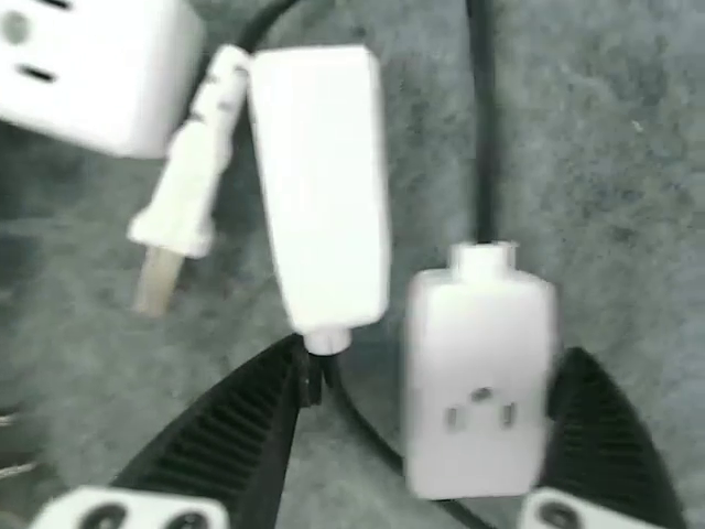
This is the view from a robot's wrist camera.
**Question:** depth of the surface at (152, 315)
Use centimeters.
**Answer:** 11.7cm or so.

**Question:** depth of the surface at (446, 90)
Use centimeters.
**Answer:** 10.9cm or so.

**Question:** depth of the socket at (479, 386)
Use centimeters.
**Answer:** 11.0cm or so.

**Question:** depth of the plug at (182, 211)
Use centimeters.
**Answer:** 9.7cm or so.

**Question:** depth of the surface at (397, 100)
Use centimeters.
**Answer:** 10.9cm or so.

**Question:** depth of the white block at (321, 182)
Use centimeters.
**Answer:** 9.4cm or so.

